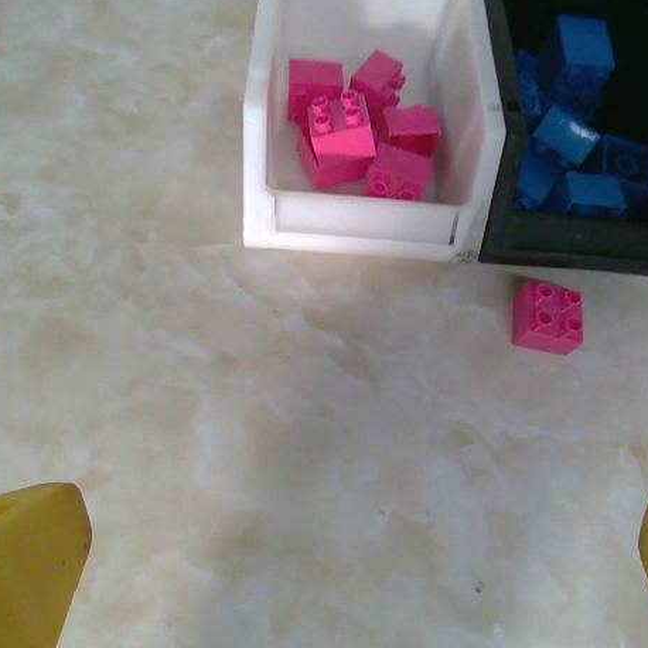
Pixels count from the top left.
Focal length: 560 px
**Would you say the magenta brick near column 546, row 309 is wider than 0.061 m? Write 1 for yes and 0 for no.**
0

